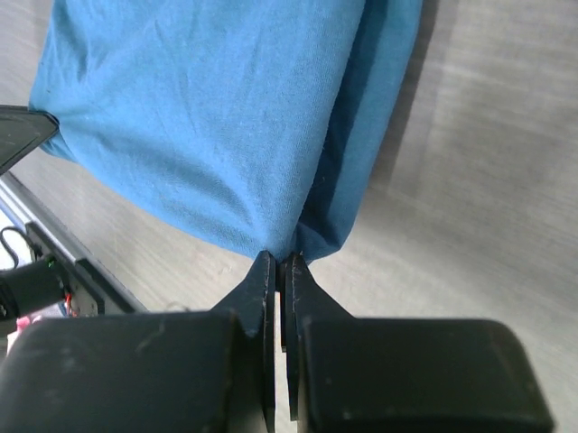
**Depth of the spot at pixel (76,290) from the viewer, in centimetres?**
43.6 centimetres

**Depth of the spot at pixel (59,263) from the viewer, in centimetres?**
44.6 centimetres

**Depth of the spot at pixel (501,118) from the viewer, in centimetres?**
12.4 centimetres

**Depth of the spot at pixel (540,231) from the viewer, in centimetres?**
12.7 centimetres

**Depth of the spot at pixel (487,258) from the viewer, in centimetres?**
14.1 centimetres

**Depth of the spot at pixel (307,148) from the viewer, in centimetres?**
14.1 centimetres

